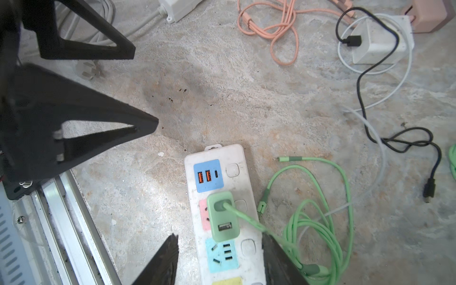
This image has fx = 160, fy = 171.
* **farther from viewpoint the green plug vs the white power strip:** white power strip
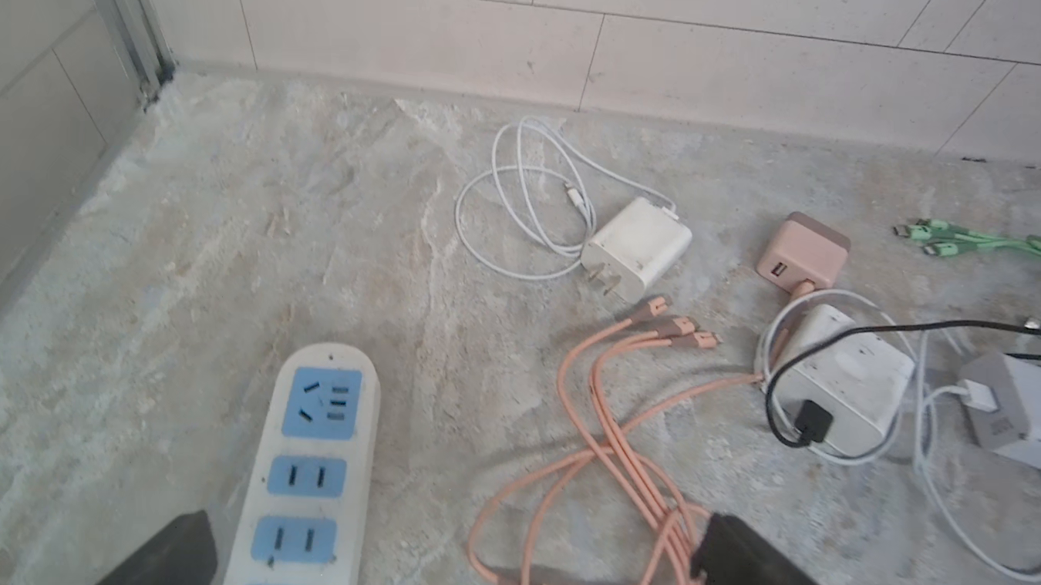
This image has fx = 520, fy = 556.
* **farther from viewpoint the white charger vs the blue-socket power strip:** white charger
